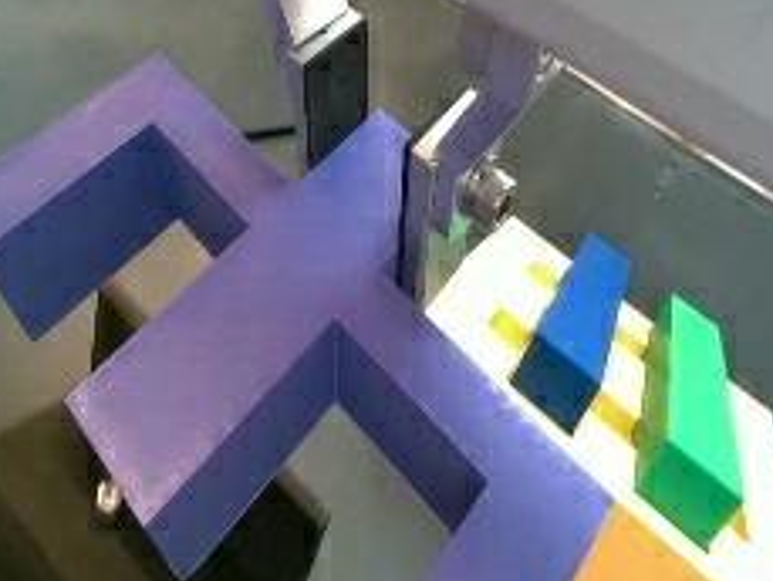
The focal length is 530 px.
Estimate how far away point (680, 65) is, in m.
0.06
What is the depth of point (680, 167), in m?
0.47
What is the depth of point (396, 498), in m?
0.28
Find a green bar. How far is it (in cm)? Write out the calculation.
Pixel: (690, 471)
Edges: (643, 422), (730, 422)
Size in the image = 730 − 643 = 87 px
True size ≈ 4.4 cm
Distance = focal length × true size / size in the image = 530 × 4.4 / 87 = 26.8 cm
